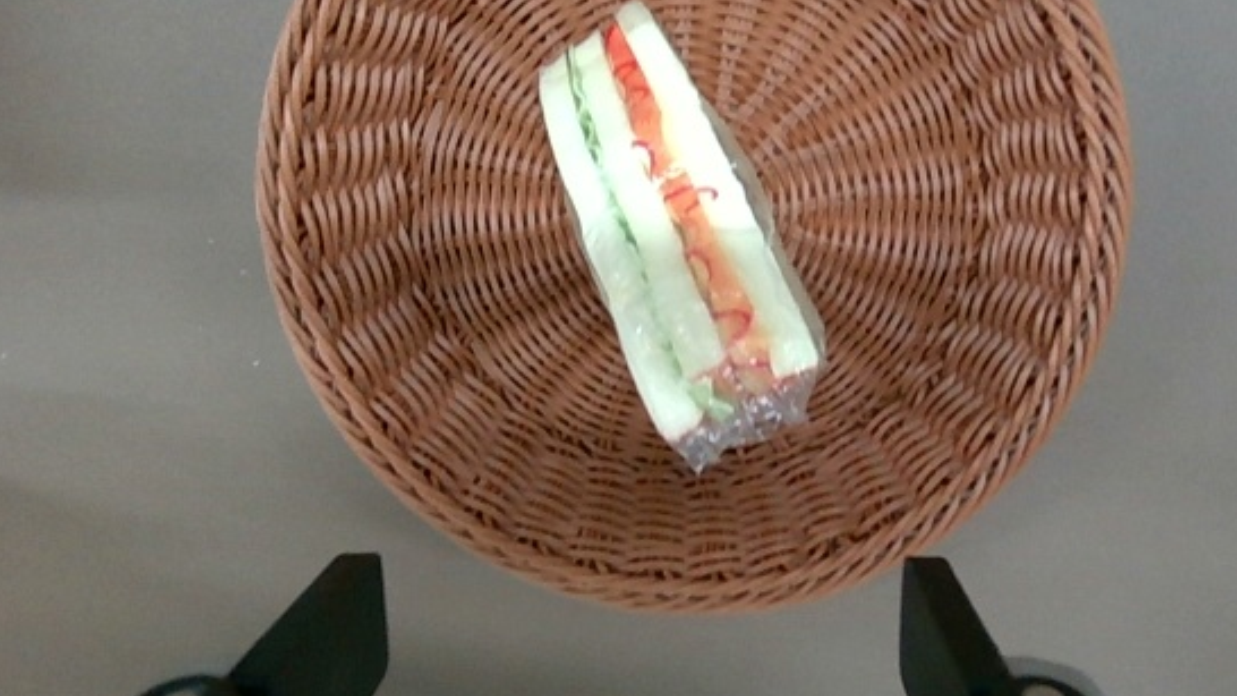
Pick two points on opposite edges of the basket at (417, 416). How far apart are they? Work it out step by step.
Real size ~ 28.8 cm
Edges: (256, 204), (1127, 149)
Size in pixels = sqrt((1127 - 256)**2 + (204 - 149)**2) = 873 px
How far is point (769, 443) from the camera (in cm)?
35.6
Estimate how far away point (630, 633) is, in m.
0.388
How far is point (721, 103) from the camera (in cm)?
32.2
